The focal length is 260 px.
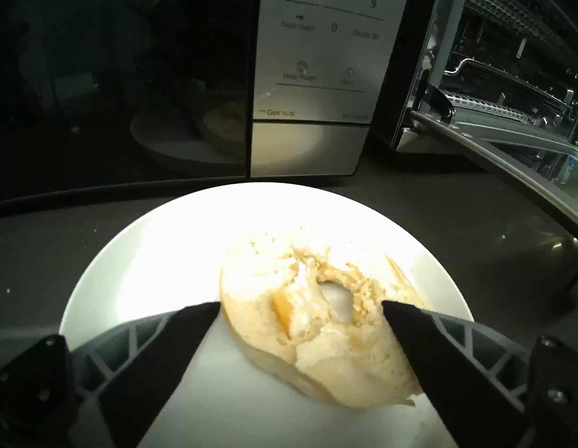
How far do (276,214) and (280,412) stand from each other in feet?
0.321

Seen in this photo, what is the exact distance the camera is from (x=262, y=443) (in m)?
0.084

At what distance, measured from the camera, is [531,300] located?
15.1 centimetres

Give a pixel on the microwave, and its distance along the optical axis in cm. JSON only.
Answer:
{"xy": [109, 86], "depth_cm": 12.5}

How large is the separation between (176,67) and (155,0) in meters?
0.035

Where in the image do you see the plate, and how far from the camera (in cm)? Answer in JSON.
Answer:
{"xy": [139, 271], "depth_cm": 12.3}

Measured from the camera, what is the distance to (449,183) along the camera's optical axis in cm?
25.6

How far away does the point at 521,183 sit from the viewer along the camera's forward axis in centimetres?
12.4

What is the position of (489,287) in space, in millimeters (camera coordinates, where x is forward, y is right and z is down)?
(156, 136, 42)

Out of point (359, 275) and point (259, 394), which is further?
point (359, 275)

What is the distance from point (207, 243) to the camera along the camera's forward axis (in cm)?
14.1

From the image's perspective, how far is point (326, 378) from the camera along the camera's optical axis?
8.4 cm

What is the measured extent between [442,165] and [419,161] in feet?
0.101

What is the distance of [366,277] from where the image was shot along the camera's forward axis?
12.5 cm

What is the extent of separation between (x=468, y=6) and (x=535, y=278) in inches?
17.98

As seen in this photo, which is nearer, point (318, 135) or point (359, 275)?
point (359, 275)

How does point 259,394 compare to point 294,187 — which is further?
point 294,187

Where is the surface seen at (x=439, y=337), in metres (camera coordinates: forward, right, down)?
(0.072, 0.046, 0.035)

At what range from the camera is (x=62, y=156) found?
140mm
